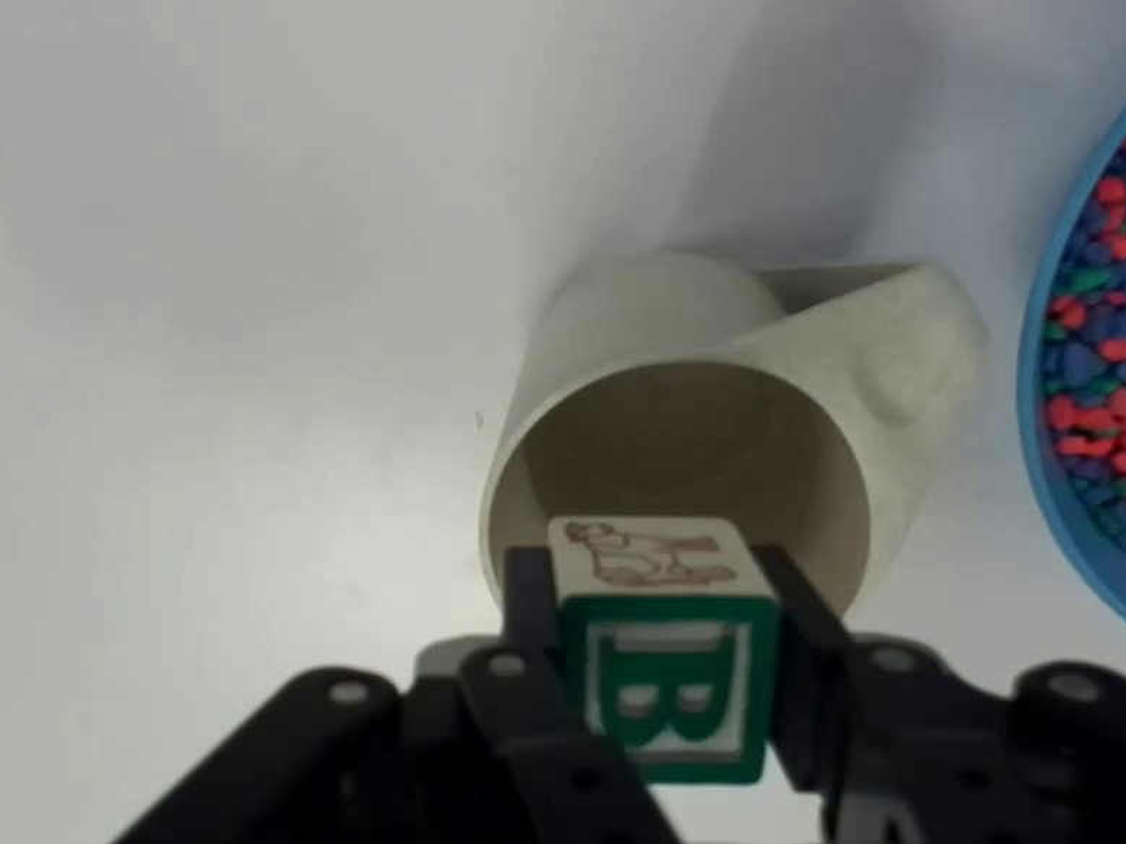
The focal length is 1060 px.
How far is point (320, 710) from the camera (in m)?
0.116
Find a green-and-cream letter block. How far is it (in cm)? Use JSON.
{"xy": [672, 687], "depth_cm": 14.9}
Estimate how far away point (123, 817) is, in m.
0.397
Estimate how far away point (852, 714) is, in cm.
11.8
